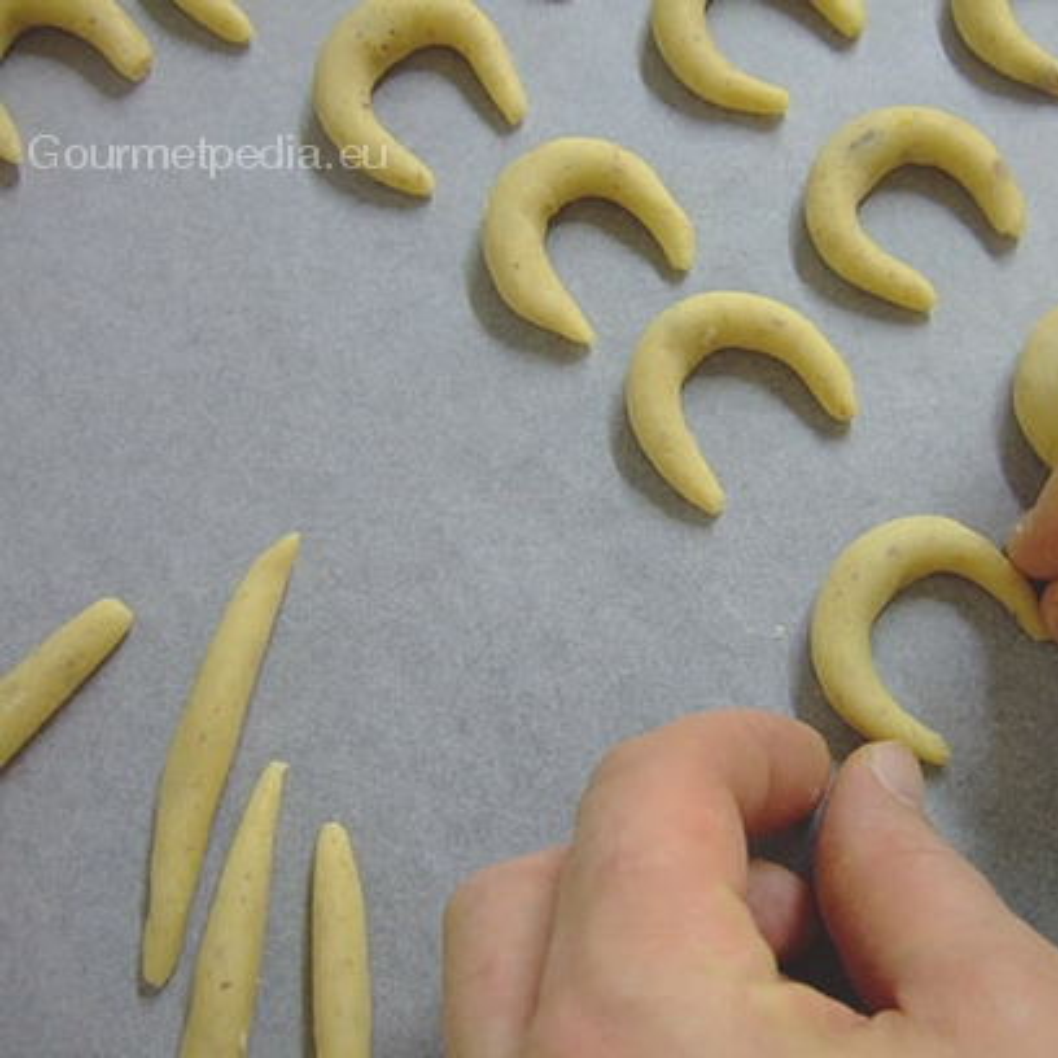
Side to side, the width of the pale yellow dough at column 206, row 753 is about 0.5 inches.
The length of the pale yellow dough at column 206, row 753 is about 3.6 inches.
